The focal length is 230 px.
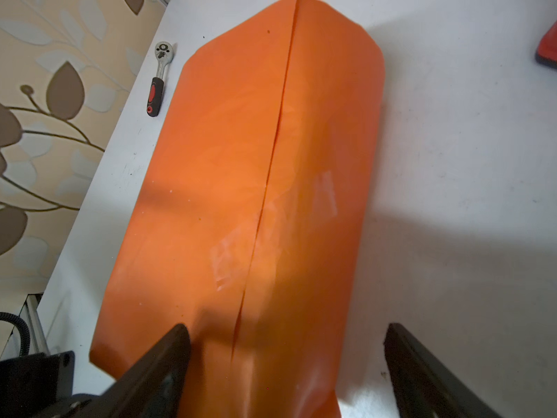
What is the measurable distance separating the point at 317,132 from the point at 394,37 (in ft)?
0.421

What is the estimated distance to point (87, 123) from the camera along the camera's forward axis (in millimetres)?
545

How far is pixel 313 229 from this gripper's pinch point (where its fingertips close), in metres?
0.042

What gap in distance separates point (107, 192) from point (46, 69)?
28.9 cm

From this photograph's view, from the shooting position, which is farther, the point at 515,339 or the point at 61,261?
the point at 61,261

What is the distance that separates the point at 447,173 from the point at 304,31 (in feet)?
0.339

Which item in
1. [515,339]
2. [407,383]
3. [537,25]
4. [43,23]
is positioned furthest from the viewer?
[43,23]

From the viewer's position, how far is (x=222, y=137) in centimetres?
12.4

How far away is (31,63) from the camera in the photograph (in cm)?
46.9

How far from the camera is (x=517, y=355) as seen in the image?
0.308 feet

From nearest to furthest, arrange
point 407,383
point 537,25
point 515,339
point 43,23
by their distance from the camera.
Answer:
point 407,383 < point 515,339 < point 537,25 < point 43,23

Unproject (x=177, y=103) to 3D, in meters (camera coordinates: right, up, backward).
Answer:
(-0.071, 0.070, -0.166)

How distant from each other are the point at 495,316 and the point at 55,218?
727 millimetres

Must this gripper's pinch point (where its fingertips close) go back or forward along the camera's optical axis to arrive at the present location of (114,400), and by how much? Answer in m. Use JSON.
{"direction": "back", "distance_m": 0.031}

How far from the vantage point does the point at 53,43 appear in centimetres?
48.6

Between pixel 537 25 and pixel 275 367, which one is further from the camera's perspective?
pixel 537 25

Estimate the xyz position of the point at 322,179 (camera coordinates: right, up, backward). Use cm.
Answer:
(2.0, 1.3, -10.5)

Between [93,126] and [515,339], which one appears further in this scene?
[93,126]

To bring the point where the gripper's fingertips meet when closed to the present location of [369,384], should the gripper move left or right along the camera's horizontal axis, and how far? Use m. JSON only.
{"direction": "right", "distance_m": 0.045}

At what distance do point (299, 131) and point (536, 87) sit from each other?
12.4cm

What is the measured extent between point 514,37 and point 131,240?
247 millimetres

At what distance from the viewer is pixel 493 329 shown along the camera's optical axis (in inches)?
3.94

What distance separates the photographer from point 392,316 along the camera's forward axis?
12.4cm

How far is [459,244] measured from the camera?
0.376 feet

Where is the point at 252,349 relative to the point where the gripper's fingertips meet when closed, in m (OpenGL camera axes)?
(-0.013, -0.002, 0.006)

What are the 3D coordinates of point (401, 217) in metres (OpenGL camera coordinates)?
(0.072, -0.005, -0.134)

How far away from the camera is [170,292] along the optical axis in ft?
0.383
